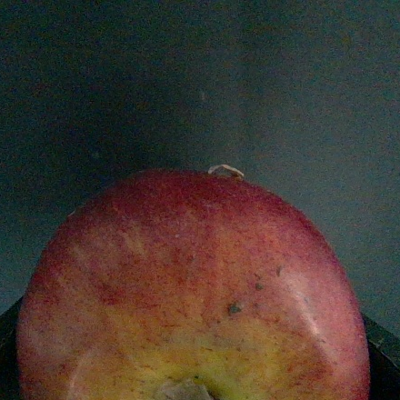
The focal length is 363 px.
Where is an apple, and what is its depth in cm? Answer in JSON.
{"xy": [192, 309], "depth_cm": 5.8}
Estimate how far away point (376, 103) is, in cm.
19.8
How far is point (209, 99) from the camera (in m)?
0.191
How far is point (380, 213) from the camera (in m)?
0.195
